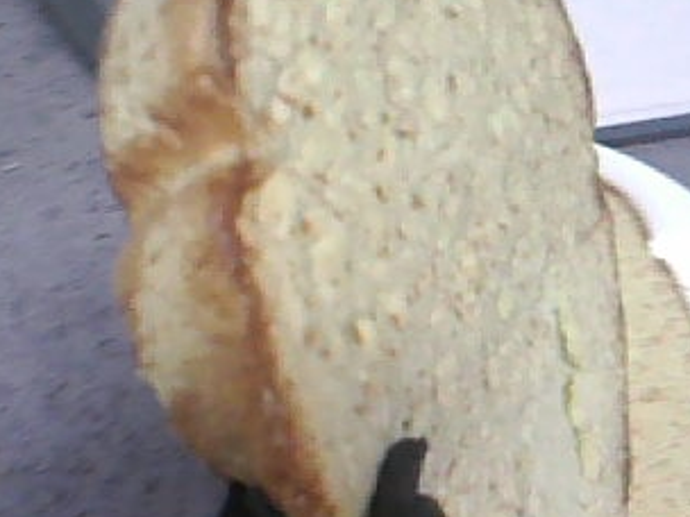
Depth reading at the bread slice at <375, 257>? roughly 12.0 centimeters
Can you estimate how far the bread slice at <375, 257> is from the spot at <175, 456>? roughly 21.5 centimeters
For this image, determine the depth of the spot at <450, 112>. roughly 13.5 centimeters
